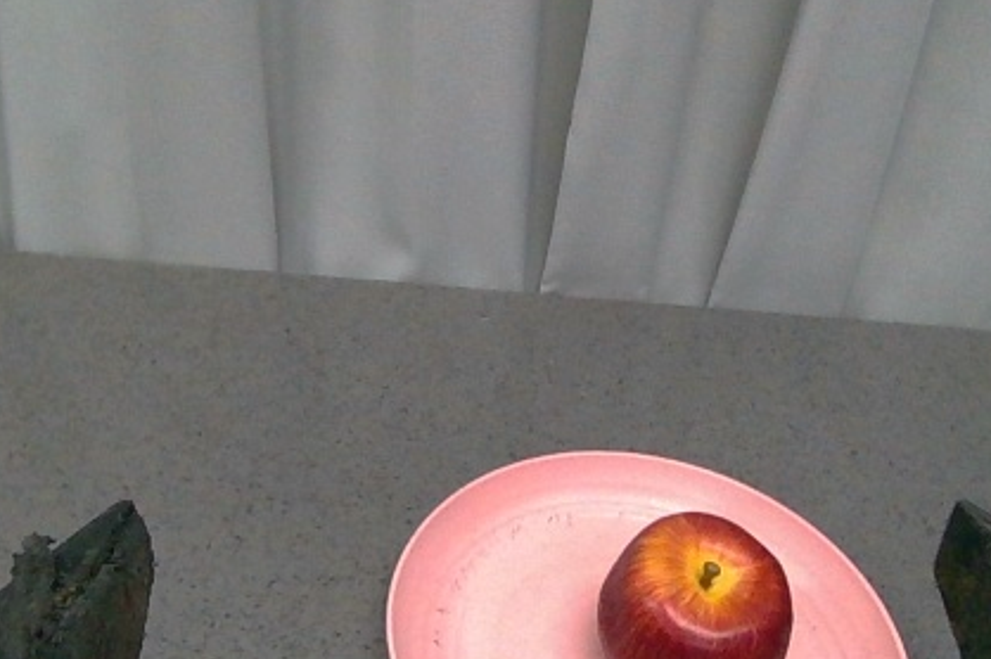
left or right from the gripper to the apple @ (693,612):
right
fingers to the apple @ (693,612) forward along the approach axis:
19.0 cm
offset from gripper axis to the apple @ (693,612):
right: 8.6 cm / down: 20.2 cm
